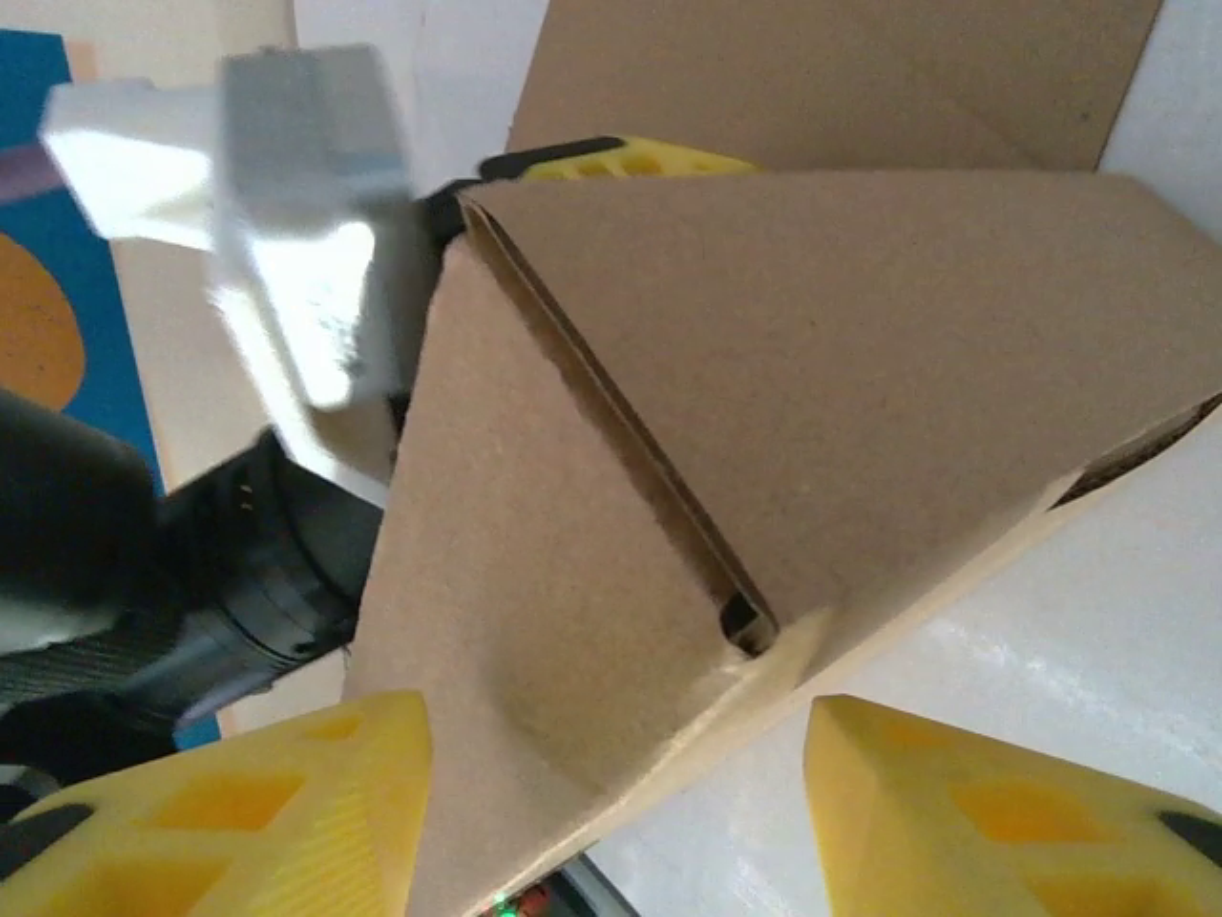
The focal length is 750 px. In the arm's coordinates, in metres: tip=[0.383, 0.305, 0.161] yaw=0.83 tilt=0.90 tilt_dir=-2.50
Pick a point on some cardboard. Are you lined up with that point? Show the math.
Cardboard: at (778, 85)
Going straight down, the gripper lands at: (618, 726)
Error right in the image ≈ -0.101 m (as if seen from straight overhead; perspective puts the point's pixel right of the landing spot)
Error up in the image ≈ 0.097 m
Image right, in the arm's axes = (cos(yaw), sin(yaw)) = (cos(0.83), sin(0.83)) = (0.675, 0.738)
Image up, in the arm's axes = (-sin(yaw), cos(yaw)) = (-0.738, 0.675)
Move = error right × image right + error up × image up = -0.101 × (0.675, 0.738) + 0.097 × (-0.738, 0.675) = (-0.140, -0.009) m
Target = tip + move = (0.383, 0.305) + (-0.140, -0.009) = (0.243, 0.296) m
Length of the move = √((-0.140)² + (-0.009)²) = 0.140 m
Lined up (within 0.02 m)? 0.140 ≥ 0.02, so no
